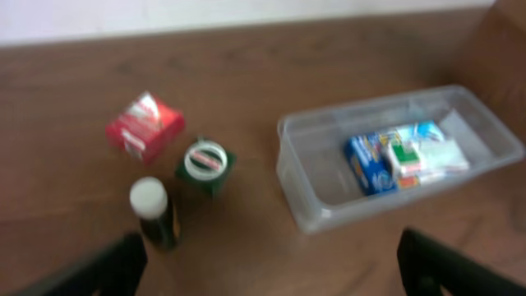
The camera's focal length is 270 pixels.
Is it correct to say that the bottle seen at (152,205) sits nearer to the camera than the red packet seen at (149,124)? Format: JSON

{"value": "yes"}

In top-left-origin pixel coordinates, is the y of the bottle seen at (152,205) minus the y of the red packet seen at (149,124) positive or negative? Format: JSON

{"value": "positive"}

If the camera faces along -z, as in OpenGL, which would have the larger z coordinate, the red packet seen at (149,124) or the bottle seen at (152,205)? Format: JSON

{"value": "the bottle"}

